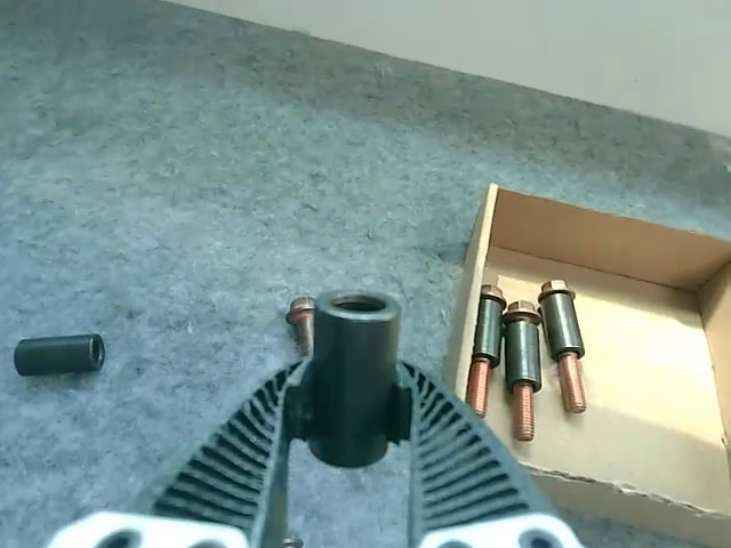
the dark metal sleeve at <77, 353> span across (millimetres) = 17
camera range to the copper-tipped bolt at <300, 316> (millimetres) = 272
